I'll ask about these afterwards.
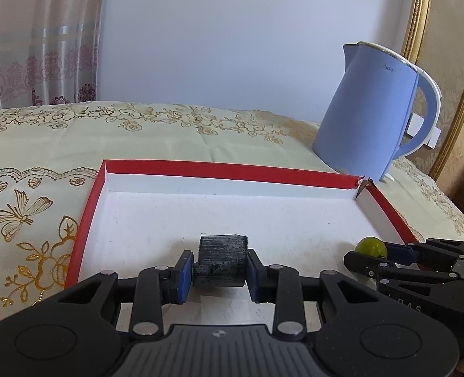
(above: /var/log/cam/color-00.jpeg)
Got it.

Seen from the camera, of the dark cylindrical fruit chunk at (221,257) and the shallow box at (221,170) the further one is the shallow box.
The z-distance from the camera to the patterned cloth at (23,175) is 204mm.
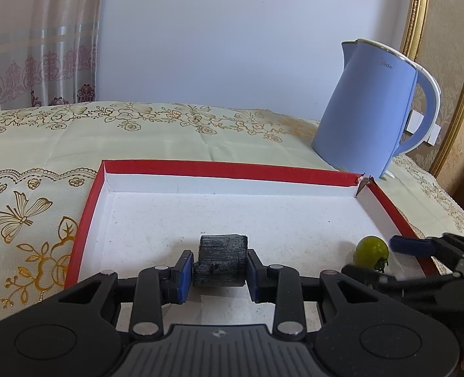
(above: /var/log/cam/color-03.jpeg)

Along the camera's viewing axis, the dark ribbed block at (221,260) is 137mm out.
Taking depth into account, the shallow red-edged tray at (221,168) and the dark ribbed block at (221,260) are 124mm apart.
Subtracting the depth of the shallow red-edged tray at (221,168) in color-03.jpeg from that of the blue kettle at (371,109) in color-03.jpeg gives 93mm.
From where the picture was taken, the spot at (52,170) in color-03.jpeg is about 225mm away.
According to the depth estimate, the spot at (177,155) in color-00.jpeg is 309mm from the camera.
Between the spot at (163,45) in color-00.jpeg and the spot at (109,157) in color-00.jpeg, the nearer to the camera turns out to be the spot at (109,157) in color-00.jpeg.
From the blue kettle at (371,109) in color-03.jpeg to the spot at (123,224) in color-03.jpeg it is 384mm.
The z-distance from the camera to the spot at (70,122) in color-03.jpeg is 322mm.
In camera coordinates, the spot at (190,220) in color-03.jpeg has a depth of 217mm.
